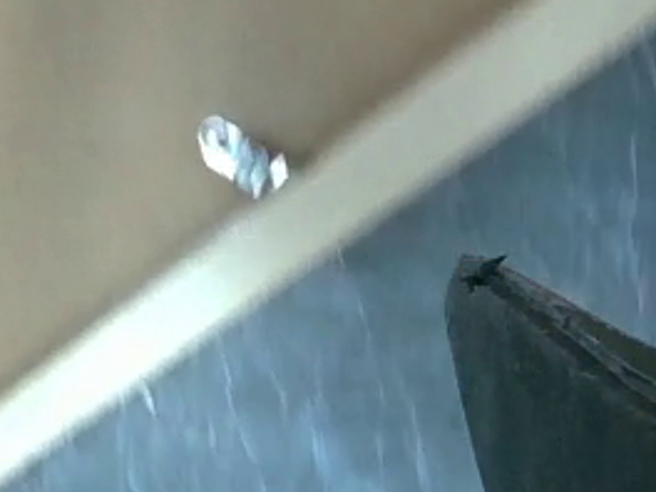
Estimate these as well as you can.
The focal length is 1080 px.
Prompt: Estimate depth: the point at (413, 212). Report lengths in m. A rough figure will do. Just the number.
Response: 0.22

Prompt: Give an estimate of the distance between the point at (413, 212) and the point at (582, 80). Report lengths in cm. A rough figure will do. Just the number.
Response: 4

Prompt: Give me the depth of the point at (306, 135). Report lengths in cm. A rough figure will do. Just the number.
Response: 22

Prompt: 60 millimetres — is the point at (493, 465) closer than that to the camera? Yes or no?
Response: No

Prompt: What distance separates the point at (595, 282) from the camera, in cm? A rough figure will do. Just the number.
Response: 21

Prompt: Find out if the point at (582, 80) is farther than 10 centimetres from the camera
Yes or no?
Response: Yes

